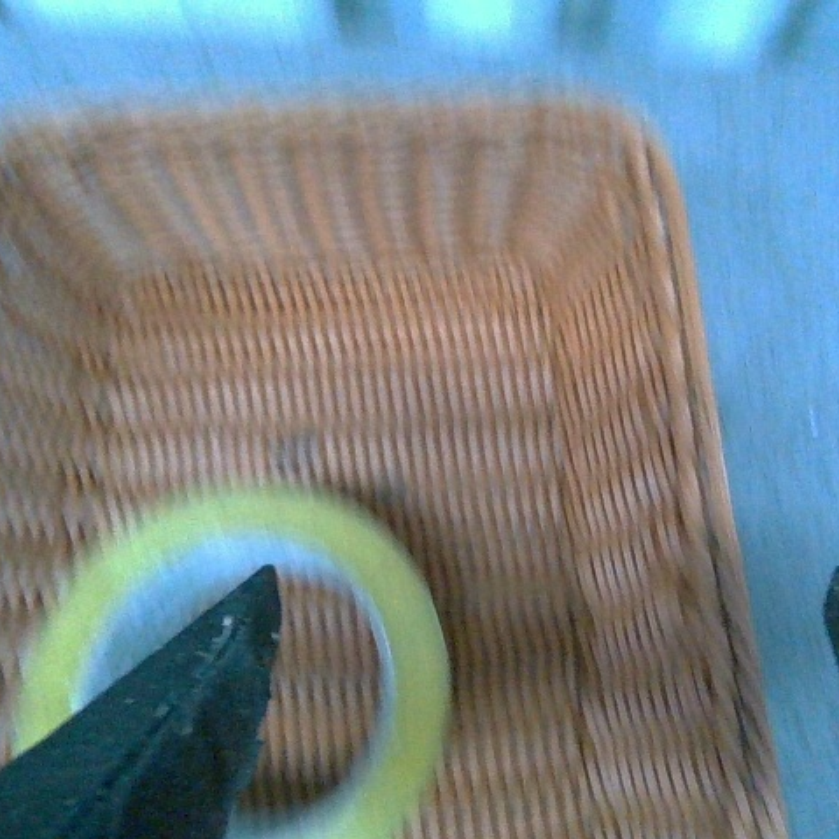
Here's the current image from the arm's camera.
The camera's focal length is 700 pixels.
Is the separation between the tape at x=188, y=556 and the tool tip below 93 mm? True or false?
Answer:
False
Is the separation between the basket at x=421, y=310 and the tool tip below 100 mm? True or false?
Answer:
False
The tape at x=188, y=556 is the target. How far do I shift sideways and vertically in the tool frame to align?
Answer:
Left: 86 mm / down: 52 mm
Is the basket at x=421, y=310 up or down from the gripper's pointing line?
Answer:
Down
